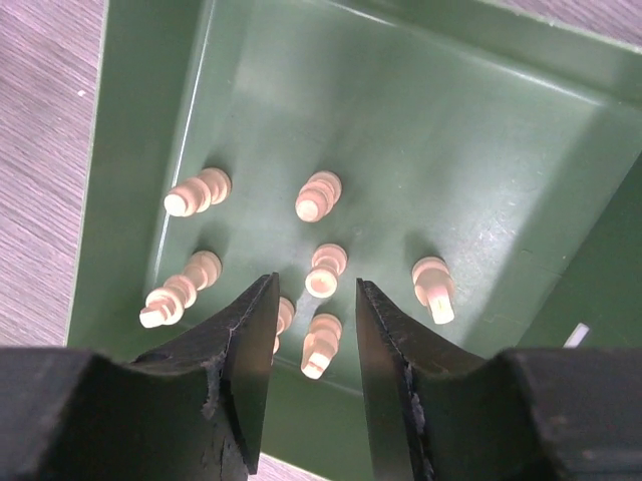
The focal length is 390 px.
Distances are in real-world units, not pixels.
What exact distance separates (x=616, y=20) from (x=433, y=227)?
0.103 m

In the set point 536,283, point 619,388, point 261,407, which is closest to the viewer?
point 619,388

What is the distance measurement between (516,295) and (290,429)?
0.124 meters

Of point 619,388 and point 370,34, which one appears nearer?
point 619,388

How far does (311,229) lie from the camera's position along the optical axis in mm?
189

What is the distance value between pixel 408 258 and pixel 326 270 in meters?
0.046

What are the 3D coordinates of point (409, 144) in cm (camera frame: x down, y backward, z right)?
(-4.1, -17.0, 3.8)

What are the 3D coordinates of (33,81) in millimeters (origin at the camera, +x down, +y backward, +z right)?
(-76, -186, -138)

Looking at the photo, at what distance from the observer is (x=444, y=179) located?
17.2 centimetres

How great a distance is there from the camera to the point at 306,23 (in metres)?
0.159

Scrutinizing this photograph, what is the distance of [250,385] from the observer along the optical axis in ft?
0.307

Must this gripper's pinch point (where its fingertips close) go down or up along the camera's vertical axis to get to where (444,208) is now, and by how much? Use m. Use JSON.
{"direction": "up", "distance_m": 0.032}

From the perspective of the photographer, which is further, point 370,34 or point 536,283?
point 536,283

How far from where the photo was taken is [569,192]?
0.547ft

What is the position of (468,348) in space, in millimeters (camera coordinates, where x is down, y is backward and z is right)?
(55, -198, 74)

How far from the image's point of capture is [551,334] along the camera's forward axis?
0.561 feet

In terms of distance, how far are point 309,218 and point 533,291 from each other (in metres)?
0.115

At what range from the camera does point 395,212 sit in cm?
18.1

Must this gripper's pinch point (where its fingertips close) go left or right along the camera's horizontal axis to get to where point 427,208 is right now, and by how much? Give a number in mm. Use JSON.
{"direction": "right", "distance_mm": 50}

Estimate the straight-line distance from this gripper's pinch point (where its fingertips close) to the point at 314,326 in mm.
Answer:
51

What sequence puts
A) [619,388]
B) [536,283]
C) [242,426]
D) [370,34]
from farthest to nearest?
[536,283], [370,34], [242,426], [619,388]

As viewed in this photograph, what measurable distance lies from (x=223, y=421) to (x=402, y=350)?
3.6cm

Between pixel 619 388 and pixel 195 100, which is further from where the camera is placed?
pixel 195 100

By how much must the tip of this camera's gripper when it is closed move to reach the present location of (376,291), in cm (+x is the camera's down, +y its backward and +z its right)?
(-0.1, 2.2, 2.0)

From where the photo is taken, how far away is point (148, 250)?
0.655 feet

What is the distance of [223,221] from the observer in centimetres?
19.4

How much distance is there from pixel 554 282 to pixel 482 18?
123 mm
